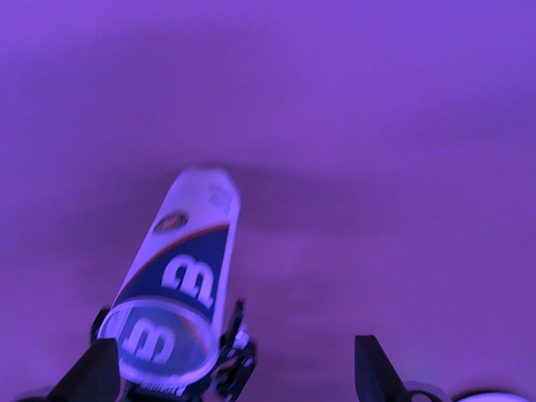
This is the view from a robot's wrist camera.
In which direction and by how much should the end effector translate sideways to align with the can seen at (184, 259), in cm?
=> 4.3 cm to the left
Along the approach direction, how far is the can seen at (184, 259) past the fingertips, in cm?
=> 11.6 cm
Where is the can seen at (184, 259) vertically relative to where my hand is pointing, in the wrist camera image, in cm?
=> 0.3 cm up
